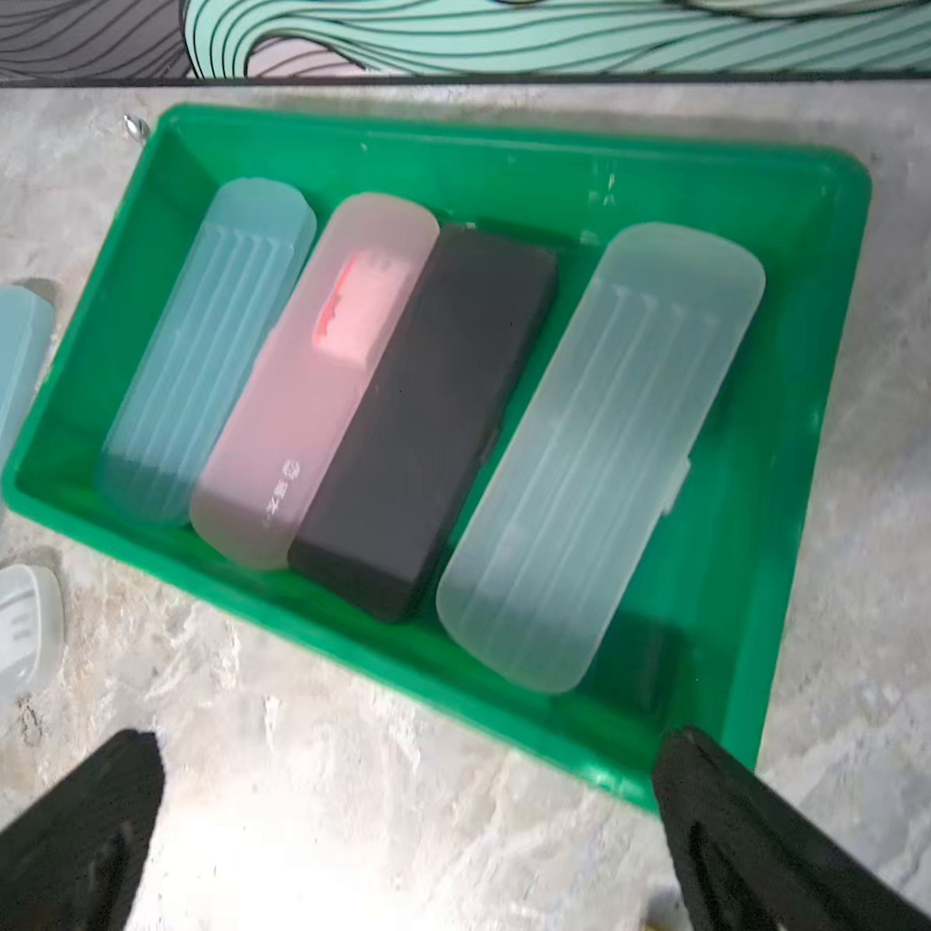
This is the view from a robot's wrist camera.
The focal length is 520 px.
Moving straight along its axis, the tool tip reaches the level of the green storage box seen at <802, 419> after 11.6 cm.
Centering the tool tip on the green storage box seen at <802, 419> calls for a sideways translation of 14.7 cm to the right.
